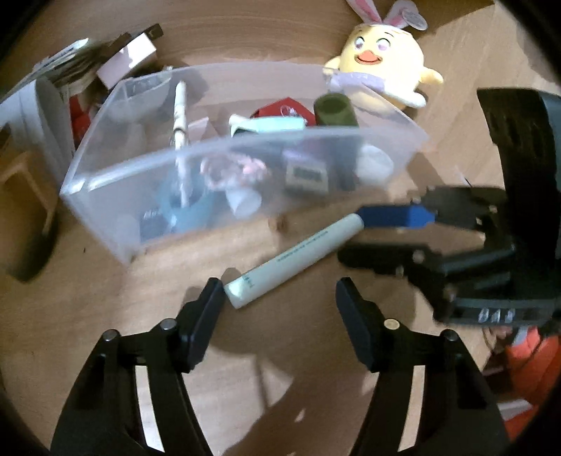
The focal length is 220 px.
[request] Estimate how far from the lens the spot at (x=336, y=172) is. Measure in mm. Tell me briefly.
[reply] Estimated at 143 millimeters.
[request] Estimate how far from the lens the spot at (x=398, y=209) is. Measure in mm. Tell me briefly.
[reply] Estimated at 137 millimeters.
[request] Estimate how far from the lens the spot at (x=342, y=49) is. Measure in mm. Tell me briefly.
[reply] Estimated at 306 millimeters.
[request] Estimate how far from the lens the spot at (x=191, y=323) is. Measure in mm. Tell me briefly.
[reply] Estimated at 74 millimeters.
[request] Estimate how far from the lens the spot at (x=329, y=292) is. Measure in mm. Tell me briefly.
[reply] Estimated at 135 millimeters.
